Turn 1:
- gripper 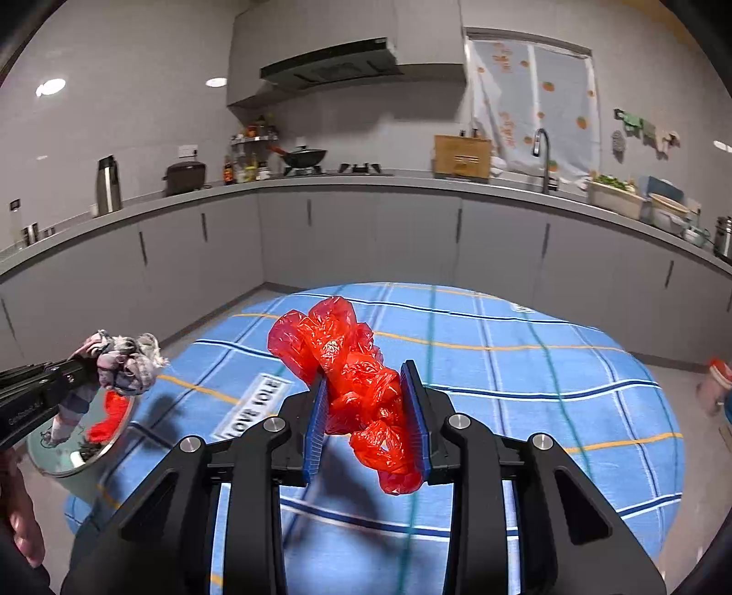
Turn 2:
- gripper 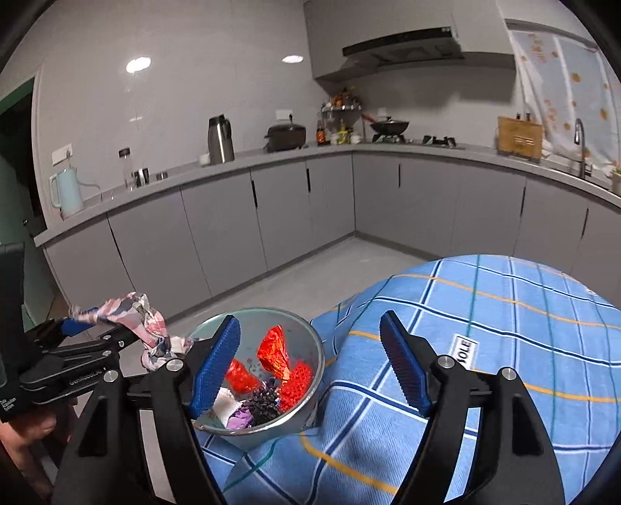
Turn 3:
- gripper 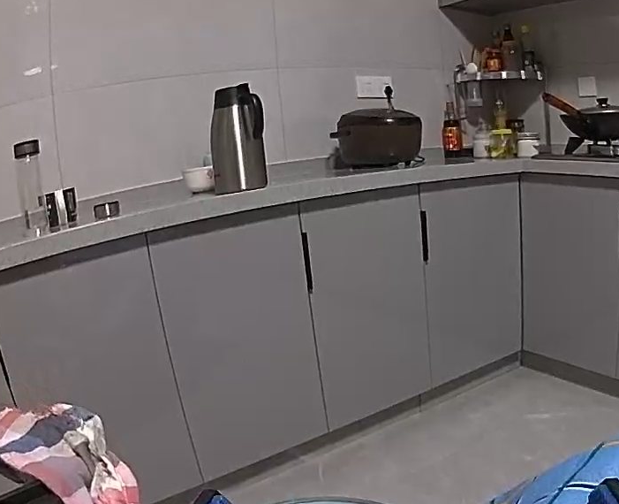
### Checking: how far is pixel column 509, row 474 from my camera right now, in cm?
129 cm.

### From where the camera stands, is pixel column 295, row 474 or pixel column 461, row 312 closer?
Pixel column 295, row 474.

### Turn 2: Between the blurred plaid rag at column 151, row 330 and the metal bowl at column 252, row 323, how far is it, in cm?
23 cm.

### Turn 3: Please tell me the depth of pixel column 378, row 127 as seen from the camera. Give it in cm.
174 cm.

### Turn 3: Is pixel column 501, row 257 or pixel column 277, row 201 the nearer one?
Pixel column 277, row 201.

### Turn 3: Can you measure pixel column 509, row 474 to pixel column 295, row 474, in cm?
60 cm.

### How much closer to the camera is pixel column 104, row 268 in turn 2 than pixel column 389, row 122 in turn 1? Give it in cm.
83 cm.

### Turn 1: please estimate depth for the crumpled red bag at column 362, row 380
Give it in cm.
11 cm.

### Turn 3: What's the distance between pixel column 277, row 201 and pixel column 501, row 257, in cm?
87 cm.

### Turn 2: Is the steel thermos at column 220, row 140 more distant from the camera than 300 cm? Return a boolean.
False

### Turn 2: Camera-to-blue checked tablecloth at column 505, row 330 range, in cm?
24 cm.

